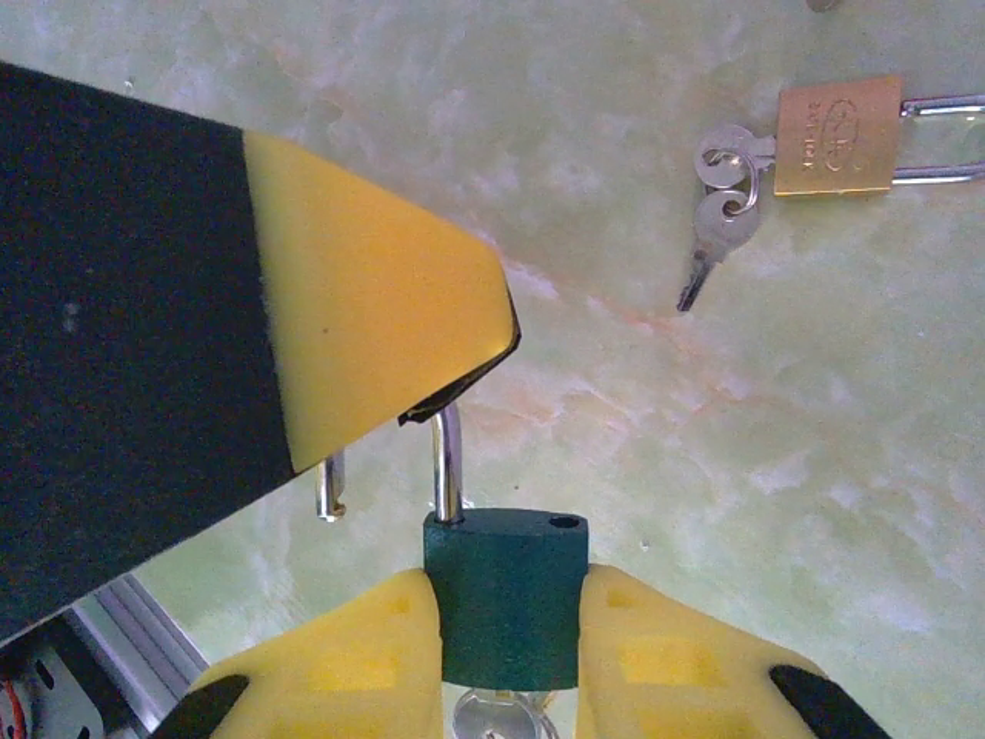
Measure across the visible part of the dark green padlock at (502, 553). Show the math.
True span ≈ 2.4 cm
Edge pixels: (423, 546), (587, 562)
Span in the image = sqrt((587 - 423)^2 + (562 - 546)^2) = 165 px
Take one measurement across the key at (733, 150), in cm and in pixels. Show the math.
True span ≈ 1.5 cm
Edge pixels: (721, 125), (746, 176)
Span in the image = sqrt((746 - 721)^2 + (176 - 125)^2) = 57 px
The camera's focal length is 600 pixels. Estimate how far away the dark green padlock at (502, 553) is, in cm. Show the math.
Depth = focal length * true span / span in the image = 600 * 2.4 / 165 = 8.7 cm
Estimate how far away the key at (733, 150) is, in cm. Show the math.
Depth = focal length * true span / span in the image = 600 * 1.5 / 57 = 15.8 cm
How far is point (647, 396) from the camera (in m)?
0.161
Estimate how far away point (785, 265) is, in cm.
14.7
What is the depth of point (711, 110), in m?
0.154
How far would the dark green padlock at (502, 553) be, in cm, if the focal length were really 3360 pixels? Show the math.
Depth = focal length * true span / span in the image = 3360 * 2.4 / 165 = 48.9 cm
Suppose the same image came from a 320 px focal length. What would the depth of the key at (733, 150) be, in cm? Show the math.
Depth = focal length * true span / span in the image = 320 * 1.5 / 57 = 8.4 cm
